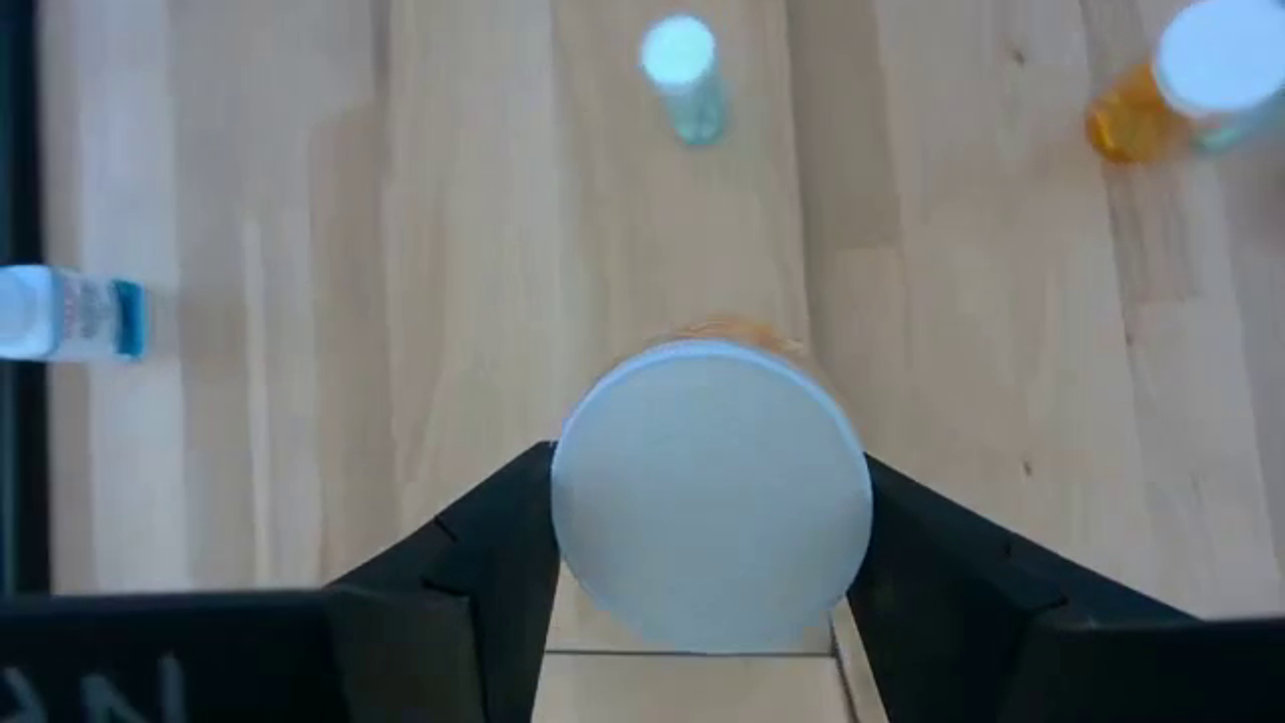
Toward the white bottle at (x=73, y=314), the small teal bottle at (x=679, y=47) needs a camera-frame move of 32.8 cm to the left, 8.8 cm down and 11.5 cm forward.
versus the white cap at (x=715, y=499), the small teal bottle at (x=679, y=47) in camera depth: farther
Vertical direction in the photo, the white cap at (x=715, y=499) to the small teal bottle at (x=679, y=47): up.
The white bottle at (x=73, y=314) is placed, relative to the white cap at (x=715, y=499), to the left in this shot.
